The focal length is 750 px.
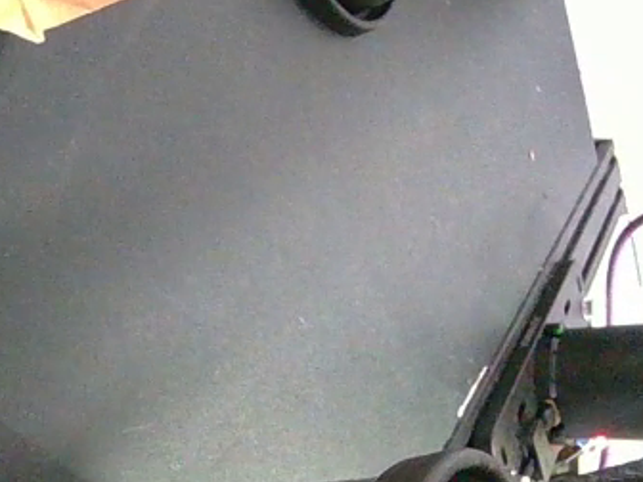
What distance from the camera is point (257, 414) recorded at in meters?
0.227

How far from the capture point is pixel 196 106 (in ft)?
0.735

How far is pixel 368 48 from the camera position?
1.057 ft

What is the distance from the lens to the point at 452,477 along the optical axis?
0.119 m

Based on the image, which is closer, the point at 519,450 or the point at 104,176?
the point at 104,176

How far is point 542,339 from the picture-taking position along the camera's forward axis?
1.390ft

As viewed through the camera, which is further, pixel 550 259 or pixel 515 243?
pixel 550 259

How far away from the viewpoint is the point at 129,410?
7.26 inches

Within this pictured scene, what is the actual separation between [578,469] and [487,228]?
17.6 centimetres

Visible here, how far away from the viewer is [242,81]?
24.5 centimetres

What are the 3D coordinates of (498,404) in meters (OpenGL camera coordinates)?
(0.087, -0.081, -0.372)

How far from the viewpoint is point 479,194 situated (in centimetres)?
40.9

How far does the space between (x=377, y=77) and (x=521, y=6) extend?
0.223m

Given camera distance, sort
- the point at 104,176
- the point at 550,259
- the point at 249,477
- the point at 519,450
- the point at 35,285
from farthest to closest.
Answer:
1. the point at 550,259
2. the point at 519,450
3. the point at 249,477
4. the point at 104,176
5. the point at 35,285

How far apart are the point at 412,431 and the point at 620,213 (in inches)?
17.40

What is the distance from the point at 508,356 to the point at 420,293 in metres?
0.100

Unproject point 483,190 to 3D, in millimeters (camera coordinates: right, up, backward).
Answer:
(85, 26, -414)

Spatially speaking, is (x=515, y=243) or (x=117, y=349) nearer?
(x=117, y=349)

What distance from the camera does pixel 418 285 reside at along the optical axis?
0.334 meters

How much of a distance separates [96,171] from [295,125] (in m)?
0.096

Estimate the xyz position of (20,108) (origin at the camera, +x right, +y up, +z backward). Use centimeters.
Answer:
(-6.9, 3.1, -17.1)

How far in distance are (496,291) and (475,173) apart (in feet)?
0.211

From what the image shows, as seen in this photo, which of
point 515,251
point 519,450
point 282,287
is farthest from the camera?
point 515,251
